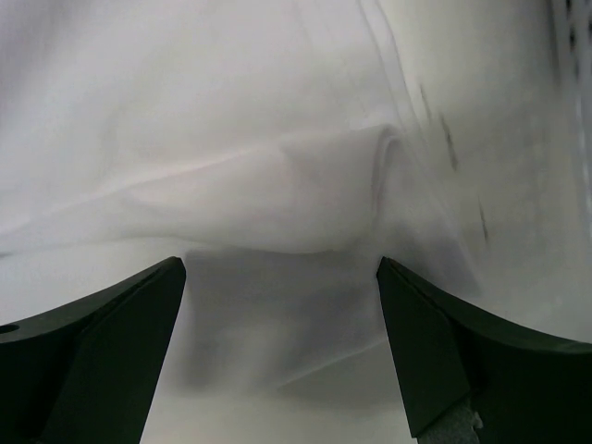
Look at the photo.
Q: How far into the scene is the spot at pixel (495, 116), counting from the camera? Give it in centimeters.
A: Its depth is about 13.5 cm.
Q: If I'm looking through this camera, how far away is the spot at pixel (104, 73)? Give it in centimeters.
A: Depth: 14.2 cm.
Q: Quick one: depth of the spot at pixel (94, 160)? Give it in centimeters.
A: Roughly 14.9 cm from the viewpoint.
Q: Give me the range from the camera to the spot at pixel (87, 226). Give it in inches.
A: Around 6.1 in.
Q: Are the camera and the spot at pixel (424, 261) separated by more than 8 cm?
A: Yes.
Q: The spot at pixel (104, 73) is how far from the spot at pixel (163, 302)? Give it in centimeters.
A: ~9.3 cm
